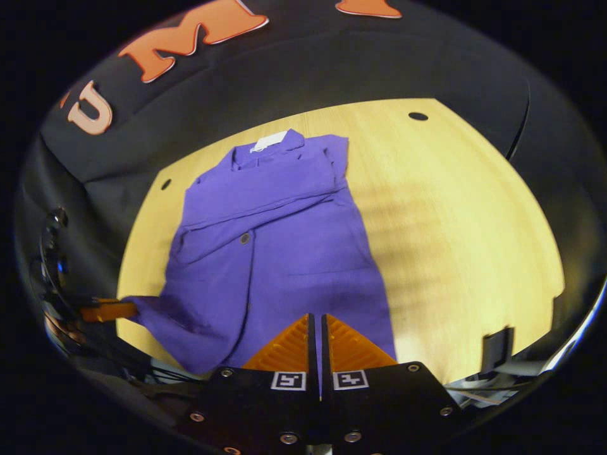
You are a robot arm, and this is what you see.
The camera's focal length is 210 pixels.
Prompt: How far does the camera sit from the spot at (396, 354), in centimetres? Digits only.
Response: 18.3

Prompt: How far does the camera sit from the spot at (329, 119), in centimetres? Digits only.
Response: 47.8

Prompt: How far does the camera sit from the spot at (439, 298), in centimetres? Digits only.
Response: 20.1

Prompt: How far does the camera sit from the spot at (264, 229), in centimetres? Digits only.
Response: 32.1

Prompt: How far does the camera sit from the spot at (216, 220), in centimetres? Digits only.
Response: 34.6

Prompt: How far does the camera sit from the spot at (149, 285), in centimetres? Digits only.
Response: 36.4

